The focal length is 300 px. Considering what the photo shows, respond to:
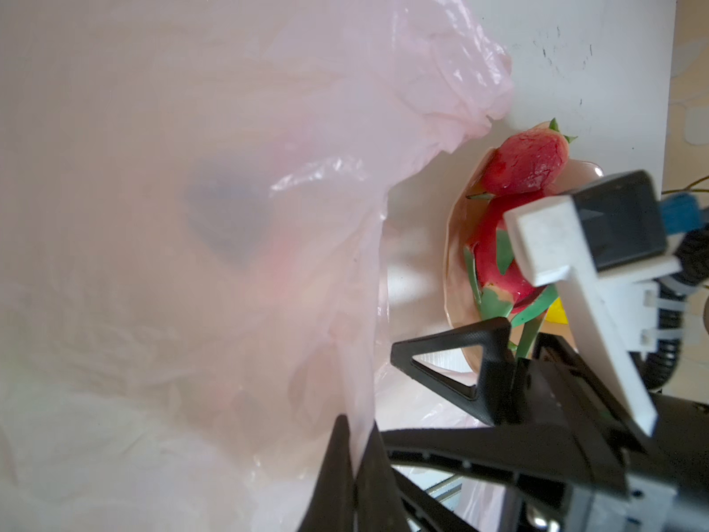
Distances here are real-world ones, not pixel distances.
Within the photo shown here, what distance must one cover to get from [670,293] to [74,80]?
1.104 feet

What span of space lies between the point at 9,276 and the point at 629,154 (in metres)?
0.720

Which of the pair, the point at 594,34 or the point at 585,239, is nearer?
the point at 585,239

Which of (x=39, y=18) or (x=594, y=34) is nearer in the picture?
(x=39, y=18)

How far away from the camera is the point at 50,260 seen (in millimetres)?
197

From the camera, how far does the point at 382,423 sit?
315 mm

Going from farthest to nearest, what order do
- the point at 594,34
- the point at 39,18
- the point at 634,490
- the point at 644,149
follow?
the point at 644,149 → the point at 594,34 → the point at 39,18 → the point at 634,490

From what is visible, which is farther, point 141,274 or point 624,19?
point 624,19

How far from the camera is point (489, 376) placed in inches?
7.11

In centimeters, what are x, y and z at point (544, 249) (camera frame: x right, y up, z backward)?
(7.5, 0.6, -11.5)

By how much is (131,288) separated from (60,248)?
0.153 ft

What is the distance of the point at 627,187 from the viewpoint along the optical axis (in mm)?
114

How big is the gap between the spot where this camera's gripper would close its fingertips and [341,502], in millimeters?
33

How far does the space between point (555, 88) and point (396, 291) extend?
32.5 cm

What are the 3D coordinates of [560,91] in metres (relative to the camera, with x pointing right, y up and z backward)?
(0.265, 0.210, -0.377)

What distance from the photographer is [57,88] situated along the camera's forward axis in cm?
19.1

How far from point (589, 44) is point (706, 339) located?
0.527 m

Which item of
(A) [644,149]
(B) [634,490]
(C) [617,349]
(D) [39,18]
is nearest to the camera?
(B) [634,490]

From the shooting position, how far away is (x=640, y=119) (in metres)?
0.459

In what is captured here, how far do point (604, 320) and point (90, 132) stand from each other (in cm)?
30.1

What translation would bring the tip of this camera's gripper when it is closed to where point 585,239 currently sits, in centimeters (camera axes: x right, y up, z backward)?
(8.8, 6.0, -1.8)

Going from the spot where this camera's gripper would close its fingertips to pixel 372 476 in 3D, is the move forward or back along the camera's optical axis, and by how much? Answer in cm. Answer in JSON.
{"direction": "back", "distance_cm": 2.6}

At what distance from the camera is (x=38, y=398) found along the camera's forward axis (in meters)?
0.201

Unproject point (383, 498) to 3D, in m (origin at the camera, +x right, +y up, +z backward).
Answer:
(0.006, -0.047, -0.064)

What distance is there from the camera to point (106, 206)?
0.205m

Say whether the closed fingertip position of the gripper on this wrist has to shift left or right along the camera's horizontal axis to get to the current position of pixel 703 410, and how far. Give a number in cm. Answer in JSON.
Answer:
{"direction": "right", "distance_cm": 12.7}

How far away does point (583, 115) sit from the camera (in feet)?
1.314
